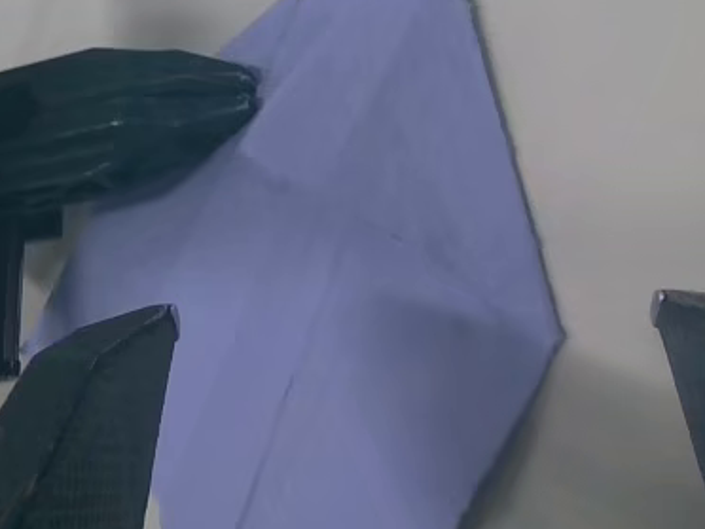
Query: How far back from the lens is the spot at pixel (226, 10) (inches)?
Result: The z-distance from the camera to the spot at pixel (226, 10) is 8.0 in.
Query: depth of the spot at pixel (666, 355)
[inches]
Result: From where the picture was taken, the spot at pixel (666, 355) is about 4.2 in away.
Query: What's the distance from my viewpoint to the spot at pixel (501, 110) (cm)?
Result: Measured from the camera, the spot at pixel (501, 110) is 13.0 cm away.
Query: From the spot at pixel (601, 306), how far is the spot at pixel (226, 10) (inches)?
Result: The spot at pixel (226, 10) lies at a distance from the spot at pixel (601, 306) of about 5.5 in.
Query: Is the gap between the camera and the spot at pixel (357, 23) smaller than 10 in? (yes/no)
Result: yes
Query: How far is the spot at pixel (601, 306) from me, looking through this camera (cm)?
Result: From the viewpoint of this photo, the spot at pixel (601, 306) is 11.3 cm away.
